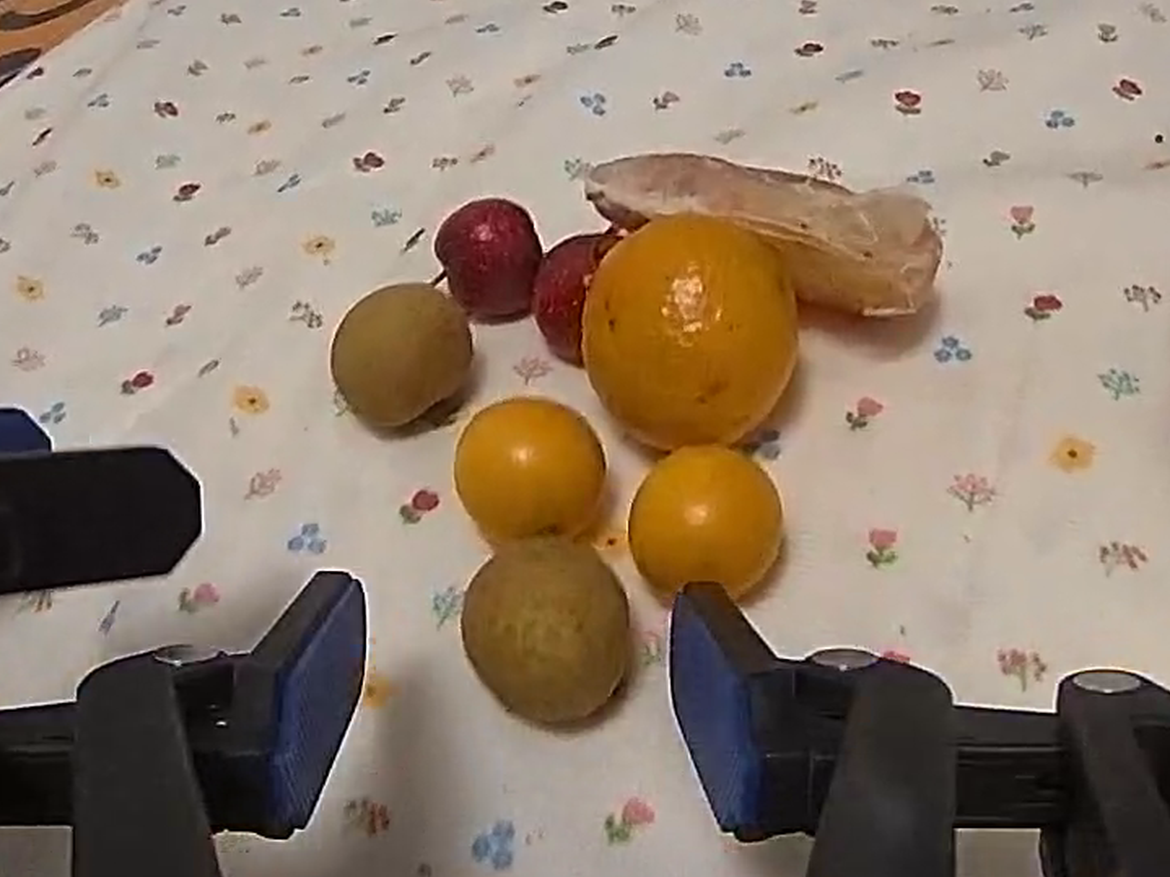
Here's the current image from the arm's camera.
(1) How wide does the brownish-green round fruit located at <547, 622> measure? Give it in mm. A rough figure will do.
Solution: 24
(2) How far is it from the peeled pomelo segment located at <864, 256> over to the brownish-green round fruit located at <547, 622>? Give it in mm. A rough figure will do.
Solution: 85
